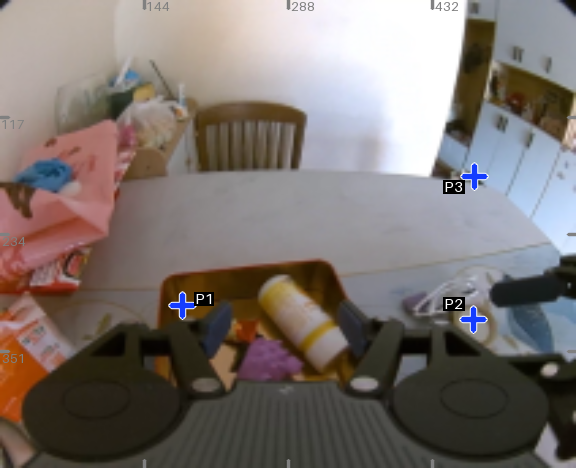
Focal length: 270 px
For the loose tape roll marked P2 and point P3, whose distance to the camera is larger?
point P3
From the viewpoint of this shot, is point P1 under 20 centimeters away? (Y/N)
N
